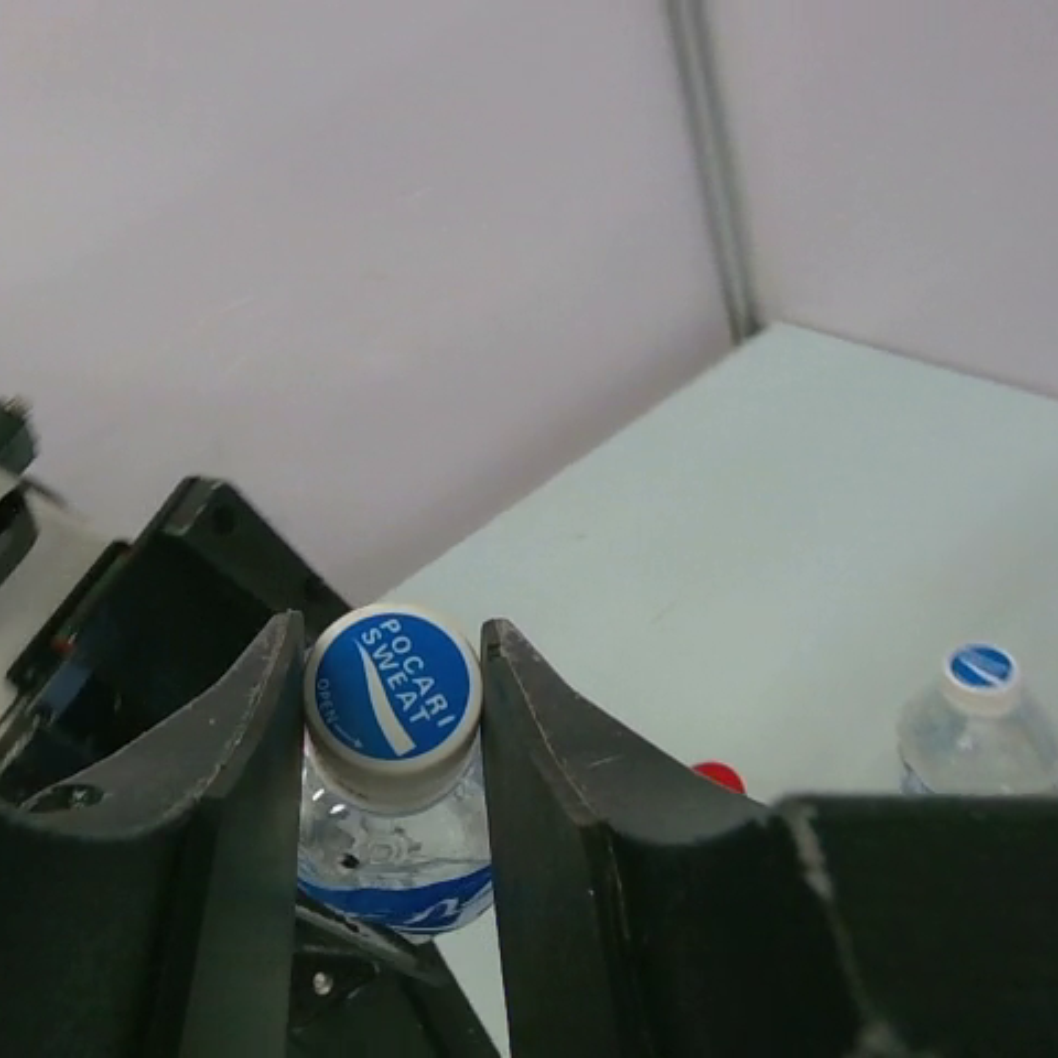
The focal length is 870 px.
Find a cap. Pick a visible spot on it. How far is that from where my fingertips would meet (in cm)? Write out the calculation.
Where the fingertips would meet: pixel (397, 632), depth ≈ 14.9 cm
Cap: pixel (979, 671), depth ≈ 38.8 cm
Ahead = object depth - fingertip depth = 38.8 - 14.9 = 23.9 cm
Right of the fingertips ≈ 26.3 cm
Down from the fingertips ≈ 4.5 cm
Distance = √(ahead² + right² + down²) = √(23.9² + 26.3² + 4.5²) = 35.8 cm
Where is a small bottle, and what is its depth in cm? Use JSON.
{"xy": [975, 737], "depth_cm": 39.8}
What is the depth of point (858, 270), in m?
0.865
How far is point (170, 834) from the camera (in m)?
0.033
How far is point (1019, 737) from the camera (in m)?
0.395
